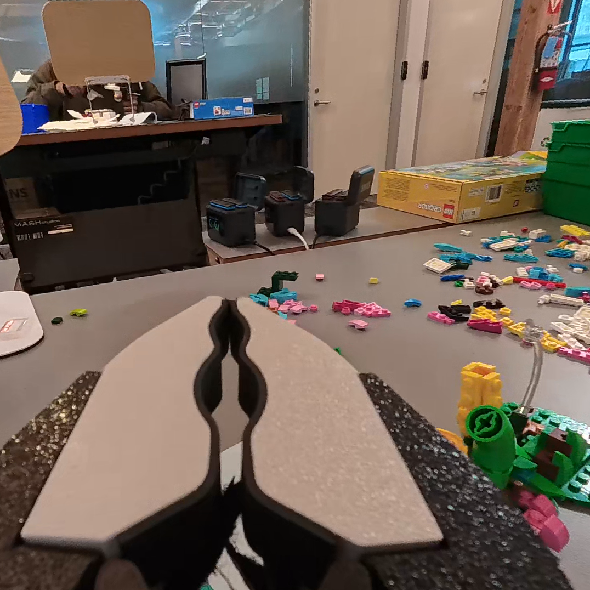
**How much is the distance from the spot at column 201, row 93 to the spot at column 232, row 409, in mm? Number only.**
2619

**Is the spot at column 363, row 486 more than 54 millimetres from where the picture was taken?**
Yes.

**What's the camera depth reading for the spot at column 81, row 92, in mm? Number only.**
1635

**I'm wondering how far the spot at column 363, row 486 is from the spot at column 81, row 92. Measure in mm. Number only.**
1933

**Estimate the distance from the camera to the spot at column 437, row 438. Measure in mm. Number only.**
84

